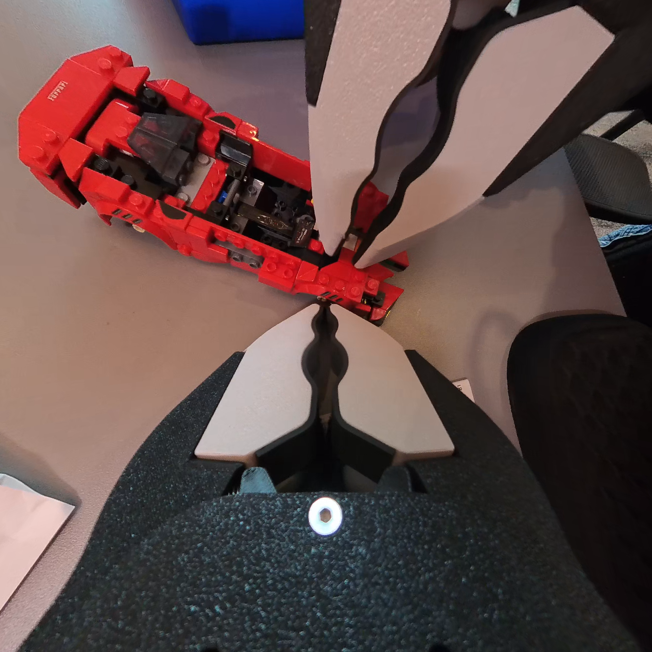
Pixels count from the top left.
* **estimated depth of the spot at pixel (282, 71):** 180 millimetres
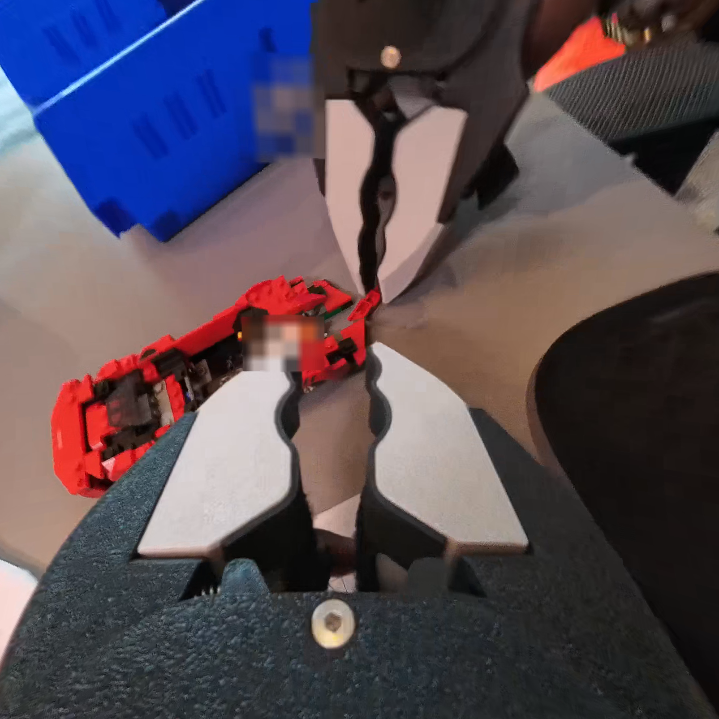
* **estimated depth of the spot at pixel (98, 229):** 294 millimetres
